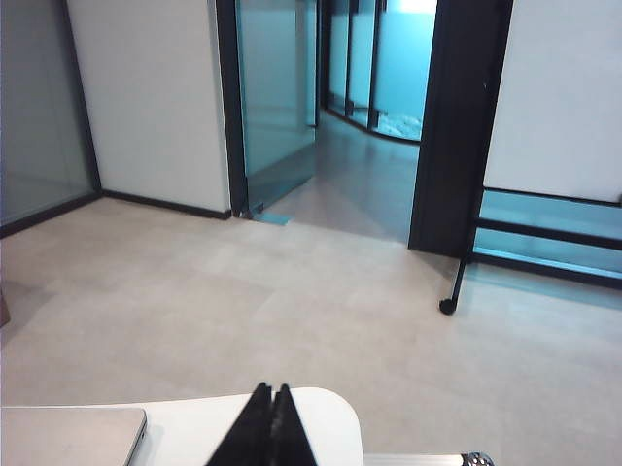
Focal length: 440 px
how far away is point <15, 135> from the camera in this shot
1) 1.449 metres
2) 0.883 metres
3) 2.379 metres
3
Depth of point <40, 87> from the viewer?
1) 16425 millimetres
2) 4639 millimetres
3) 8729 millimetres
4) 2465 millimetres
4
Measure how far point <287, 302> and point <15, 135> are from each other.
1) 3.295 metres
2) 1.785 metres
2
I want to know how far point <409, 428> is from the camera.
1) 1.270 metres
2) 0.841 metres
1
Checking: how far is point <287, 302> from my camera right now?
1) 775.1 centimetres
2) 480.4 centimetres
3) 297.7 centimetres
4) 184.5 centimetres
4
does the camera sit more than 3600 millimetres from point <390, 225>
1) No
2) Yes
1
